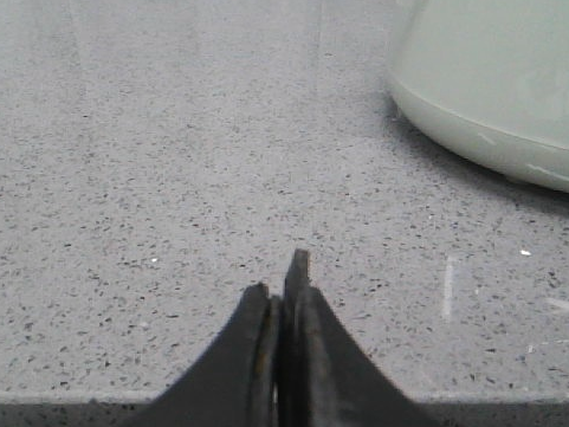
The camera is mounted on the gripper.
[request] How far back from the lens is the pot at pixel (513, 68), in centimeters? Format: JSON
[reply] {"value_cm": 25.9}
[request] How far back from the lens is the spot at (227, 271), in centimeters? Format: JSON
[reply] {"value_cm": 23.3}
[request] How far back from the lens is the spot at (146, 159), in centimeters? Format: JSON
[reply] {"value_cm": 31.7}
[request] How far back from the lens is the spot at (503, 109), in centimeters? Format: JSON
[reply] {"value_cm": 26.8}
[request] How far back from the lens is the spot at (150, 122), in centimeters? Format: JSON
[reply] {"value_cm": 36.2}
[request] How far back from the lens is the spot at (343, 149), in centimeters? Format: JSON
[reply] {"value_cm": 33.4}
